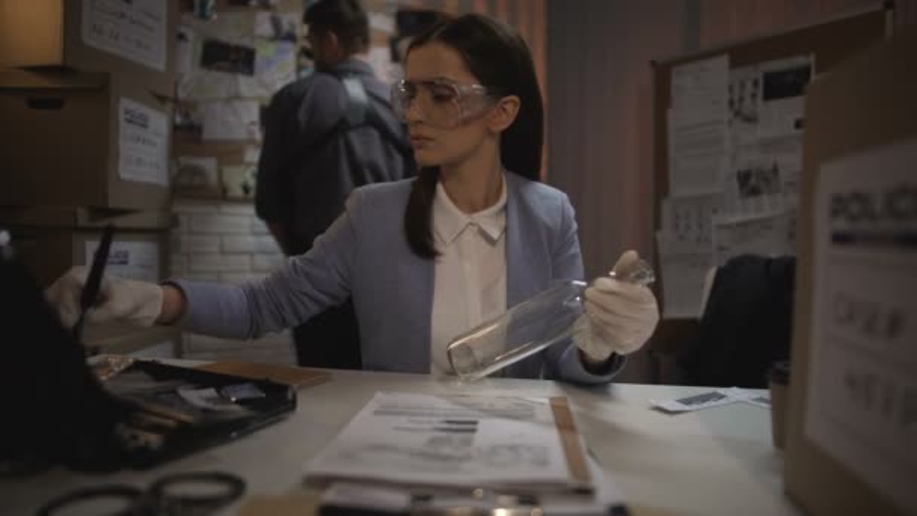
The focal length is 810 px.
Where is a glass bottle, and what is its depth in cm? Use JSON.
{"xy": [528, 326], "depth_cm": 106.8}
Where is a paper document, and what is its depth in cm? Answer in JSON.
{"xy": [451, 444], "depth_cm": 67.8}
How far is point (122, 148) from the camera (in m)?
1.546
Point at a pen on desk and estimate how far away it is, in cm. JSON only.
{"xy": [94, 281], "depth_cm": 81.4}
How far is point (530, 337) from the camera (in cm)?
104.8
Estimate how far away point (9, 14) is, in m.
1.460
